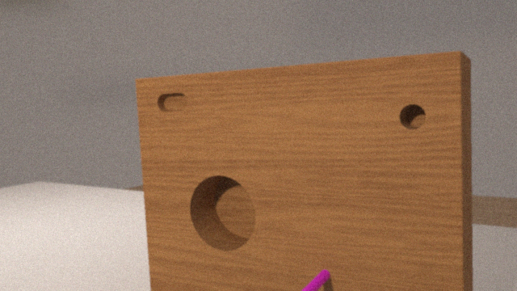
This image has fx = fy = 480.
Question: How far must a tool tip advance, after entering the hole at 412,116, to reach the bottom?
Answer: approx. 1.7cm

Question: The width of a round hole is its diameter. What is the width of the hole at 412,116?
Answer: approx. 1.2cm

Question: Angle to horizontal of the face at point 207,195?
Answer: approx. 73°

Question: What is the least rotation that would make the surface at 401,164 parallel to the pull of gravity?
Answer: approx. 0°

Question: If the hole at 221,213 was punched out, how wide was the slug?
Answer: approx. 4.5cm

